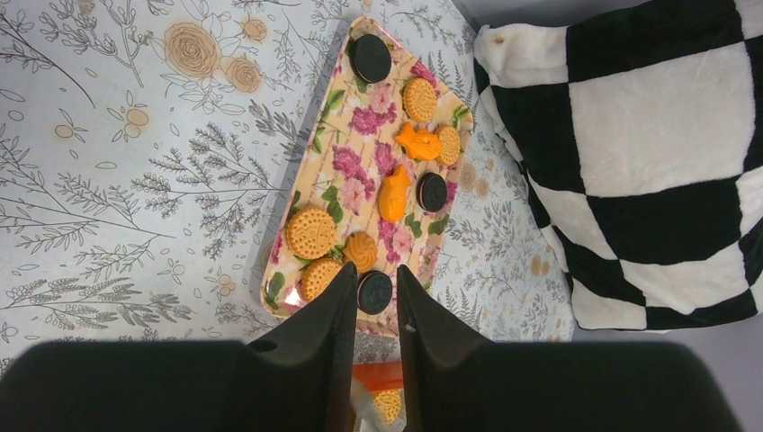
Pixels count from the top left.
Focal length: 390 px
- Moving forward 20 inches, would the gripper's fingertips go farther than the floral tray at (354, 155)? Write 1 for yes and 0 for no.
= 1
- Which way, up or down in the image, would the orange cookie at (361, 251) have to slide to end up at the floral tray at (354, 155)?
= up
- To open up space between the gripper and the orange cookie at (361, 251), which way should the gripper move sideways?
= right
